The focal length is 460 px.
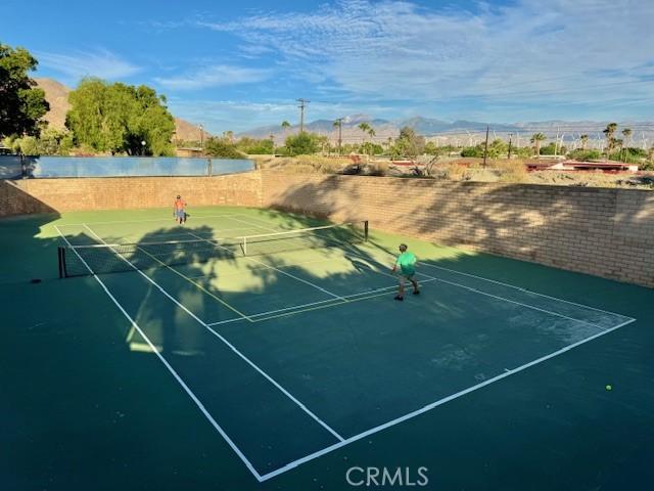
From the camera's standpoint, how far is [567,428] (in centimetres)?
636

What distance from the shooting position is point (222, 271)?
583 inches

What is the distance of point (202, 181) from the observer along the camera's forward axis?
32.5 m

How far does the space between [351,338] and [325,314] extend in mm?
1513

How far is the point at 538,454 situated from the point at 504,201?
1330 centimetres

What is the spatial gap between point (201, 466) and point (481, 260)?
13.9 m

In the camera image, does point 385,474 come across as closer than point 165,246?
Yes

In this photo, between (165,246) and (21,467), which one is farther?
(165,246)

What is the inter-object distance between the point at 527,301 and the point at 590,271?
443 centimetres

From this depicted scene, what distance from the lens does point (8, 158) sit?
86.1 feet

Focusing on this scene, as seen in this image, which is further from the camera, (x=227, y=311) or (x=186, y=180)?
(x=186, y=180)

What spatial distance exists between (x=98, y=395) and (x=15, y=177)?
25.2 m

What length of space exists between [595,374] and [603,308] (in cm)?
450

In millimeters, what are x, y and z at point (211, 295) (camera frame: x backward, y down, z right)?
(-12219, 1320, -3090)

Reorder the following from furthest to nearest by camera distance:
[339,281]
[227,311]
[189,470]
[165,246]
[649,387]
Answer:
[165,246] > [339,281] > [227,311] > [649,387] > [189,470]

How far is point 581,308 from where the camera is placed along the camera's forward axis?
38.4 ft

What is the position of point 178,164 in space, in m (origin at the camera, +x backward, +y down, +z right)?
(-31.88, -5.65, -10.33)

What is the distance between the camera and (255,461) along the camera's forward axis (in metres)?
5.52

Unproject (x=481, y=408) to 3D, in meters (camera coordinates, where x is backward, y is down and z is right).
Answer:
(-6.84, 2.43, 2.31)

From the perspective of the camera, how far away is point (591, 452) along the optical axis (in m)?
5.83

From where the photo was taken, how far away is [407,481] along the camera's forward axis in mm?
5254

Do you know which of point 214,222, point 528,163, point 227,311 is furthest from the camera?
point 528,163

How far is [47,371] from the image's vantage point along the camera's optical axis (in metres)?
7.79
